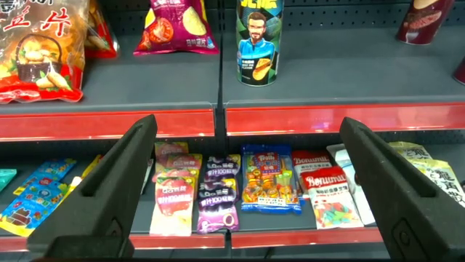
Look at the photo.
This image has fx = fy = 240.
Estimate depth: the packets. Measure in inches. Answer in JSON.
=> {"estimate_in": 27.5}
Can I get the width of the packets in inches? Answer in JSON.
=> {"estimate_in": 6.2}
